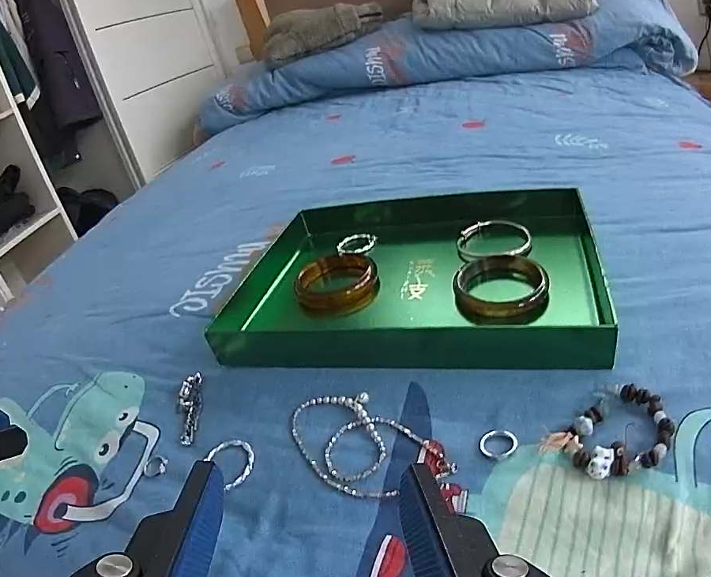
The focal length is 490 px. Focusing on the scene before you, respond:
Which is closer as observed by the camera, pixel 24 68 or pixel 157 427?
pixel 157 427

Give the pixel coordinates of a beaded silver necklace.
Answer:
(346,443)

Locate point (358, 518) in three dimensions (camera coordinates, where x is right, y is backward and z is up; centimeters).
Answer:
(0.3, -24.2, -12.4)

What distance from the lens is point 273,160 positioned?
926 millimetres

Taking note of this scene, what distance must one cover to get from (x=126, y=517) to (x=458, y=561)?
28.9cm

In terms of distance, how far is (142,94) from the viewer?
63.23 inches

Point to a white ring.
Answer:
(498, 443)

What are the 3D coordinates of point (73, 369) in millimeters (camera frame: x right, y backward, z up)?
(-300, -454, -81)

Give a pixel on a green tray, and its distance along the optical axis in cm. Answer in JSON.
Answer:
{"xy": [410, 350], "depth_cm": 32.0}

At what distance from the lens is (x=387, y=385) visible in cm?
31.9

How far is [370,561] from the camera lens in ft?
0.716

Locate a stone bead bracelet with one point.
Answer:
(620, 440)

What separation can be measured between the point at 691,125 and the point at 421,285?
0.682 m

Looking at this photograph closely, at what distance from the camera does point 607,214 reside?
0.454 metres

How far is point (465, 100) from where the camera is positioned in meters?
1.036

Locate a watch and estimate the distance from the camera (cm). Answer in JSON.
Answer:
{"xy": [189, 407], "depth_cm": 35.6}

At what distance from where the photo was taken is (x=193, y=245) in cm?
64.4

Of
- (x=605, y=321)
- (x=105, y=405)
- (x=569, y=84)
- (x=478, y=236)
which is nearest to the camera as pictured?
(x=605, y=321)

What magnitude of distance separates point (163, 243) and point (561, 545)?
0.666 m

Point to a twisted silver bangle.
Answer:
(231, 461)

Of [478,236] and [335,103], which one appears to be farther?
[335,103]

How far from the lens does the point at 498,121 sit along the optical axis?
843mm

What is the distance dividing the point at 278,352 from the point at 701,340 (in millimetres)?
310
